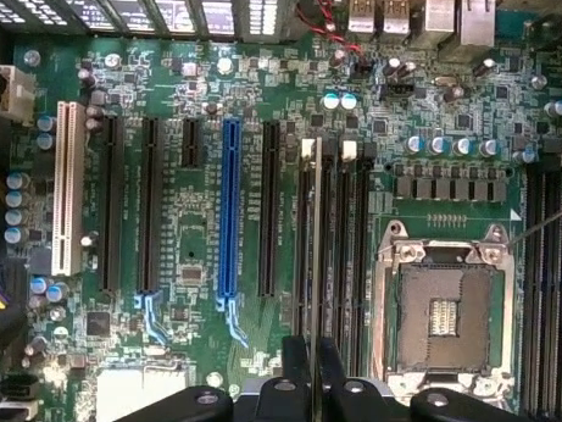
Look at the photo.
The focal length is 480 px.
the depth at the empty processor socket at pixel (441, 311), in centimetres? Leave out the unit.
25.7

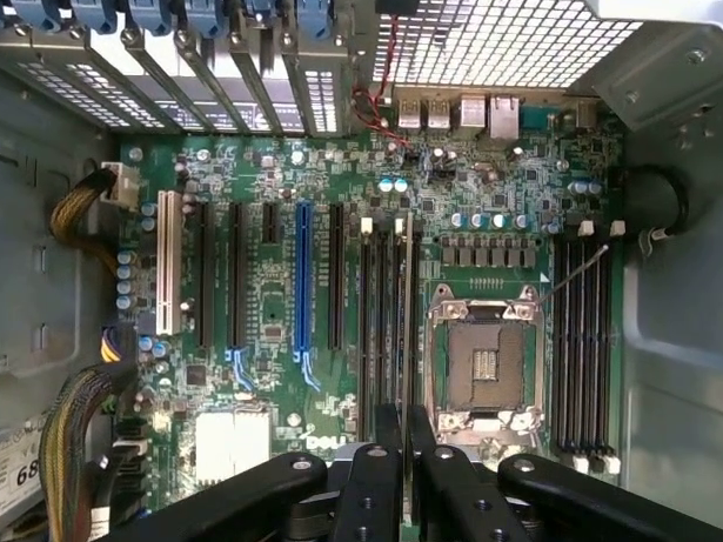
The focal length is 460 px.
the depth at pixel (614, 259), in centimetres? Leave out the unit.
29.6

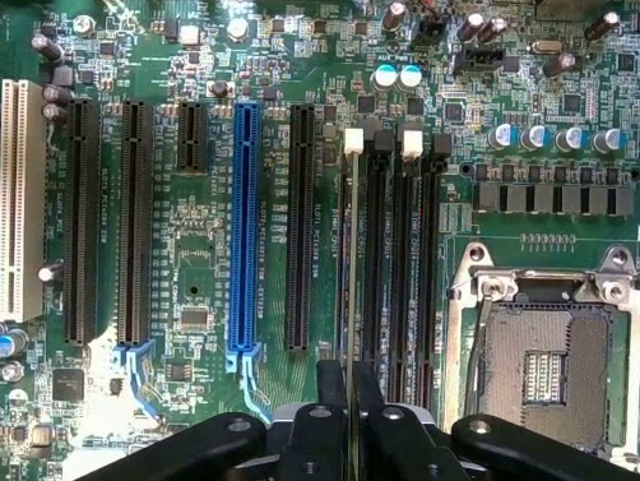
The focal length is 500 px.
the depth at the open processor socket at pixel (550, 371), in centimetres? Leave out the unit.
19.5

